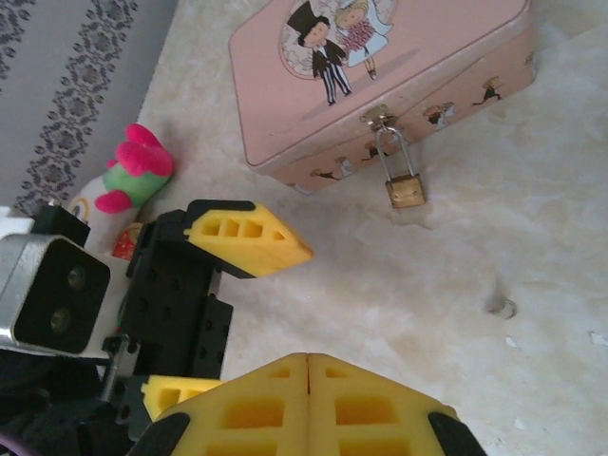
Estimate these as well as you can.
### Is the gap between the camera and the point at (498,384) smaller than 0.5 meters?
yes

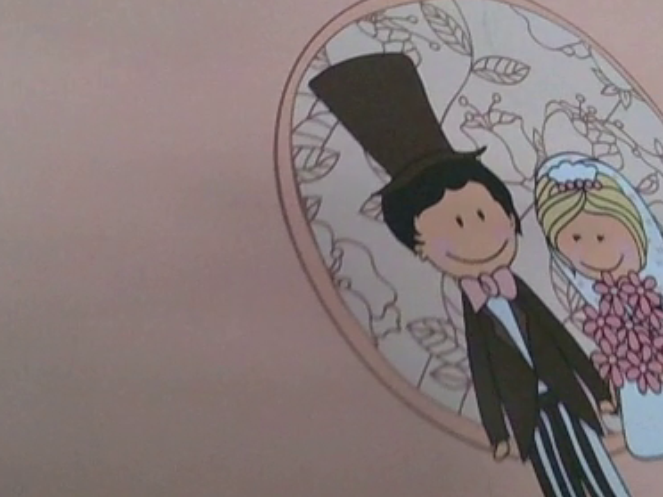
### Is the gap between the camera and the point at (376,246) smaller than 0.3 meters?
yes

